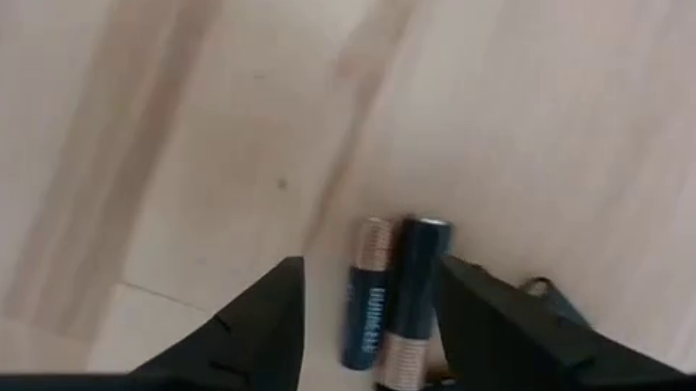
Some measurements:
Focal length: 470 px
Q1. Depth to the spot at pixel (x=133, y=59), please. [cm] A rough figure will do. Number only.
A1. 12

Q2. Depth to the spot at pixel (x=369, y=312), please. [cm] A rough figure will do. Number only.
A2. 13

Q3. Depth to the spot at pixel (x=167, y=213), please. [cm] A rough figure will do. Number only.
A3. 13

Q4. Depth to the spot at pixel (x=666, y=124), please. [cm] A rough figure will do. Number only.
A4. 14

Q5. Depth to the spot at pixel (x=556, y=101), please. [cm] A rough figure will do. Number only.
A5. 14

